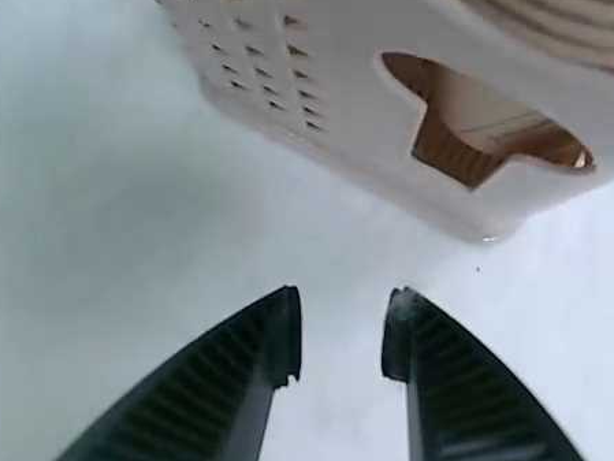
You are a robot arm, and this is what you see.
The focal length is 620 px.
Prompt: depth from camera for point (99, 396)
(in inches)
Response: 9.4

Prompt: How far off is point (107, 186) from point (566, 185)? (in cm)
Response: 18.0

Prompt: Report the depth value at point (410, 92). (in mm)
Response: 139

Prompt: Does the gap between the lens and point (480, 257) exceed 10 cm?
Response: Yes

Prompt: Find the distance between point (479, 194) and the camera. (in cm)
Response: 18.4

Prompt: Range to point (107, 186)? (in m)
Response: 0.254

